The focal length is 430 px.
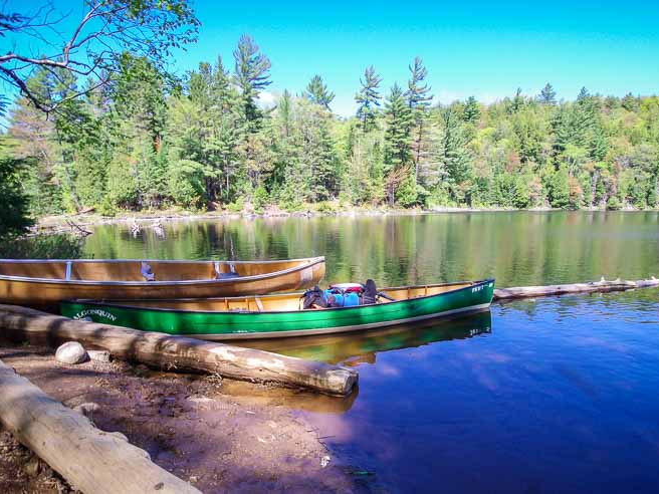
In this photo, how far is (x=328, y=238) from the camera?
36.0 m

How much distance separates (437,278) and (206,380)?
14.4m

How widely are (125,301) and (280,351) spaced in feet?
13.9

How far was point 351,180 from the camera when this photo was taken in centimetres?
6872

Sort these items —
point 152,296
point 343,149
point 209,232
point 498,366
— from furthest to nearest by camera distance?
point 343,149 → point 209,232 → point 152,296 → point 498,366

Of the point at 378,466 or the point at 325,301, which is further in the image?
the point at 325,301

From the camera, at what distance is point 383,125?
75794mm

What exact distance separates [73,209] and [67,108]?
56.3m

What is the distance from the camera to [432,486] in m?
5.43

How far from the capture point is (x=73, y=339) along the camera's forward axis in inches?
320

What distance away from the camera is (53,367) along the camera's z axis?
6.89 meters

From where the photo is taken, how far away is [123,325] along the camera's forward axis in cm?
1017

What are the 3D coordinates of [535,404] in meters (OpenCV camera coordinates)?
(3.90, 2.96, 7.80)

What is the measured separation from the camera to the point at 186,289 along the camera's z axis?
39.7 feet

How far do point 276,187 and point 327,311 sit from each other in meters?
56.3

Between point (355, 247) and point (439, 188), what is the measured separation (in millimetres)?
51554

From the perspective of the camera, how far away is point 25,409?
424cm

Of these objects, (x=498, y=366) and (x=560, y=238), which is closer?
(x=498, y=366)

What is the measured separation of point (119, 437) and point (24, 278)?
7.99 metres

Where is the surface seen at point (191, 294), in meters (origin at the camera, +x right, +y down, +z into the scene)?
(-3.86, 1.34, 12.23)

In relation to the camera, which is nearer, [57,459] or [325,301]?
[57,459]

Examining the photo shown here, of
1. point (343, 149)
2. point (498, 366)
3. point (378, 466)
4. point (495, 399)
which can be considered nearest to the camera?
point (378, 466)

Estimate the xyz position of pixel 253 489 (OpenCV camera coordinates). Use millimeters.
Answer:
(-823, 2662, 4727)
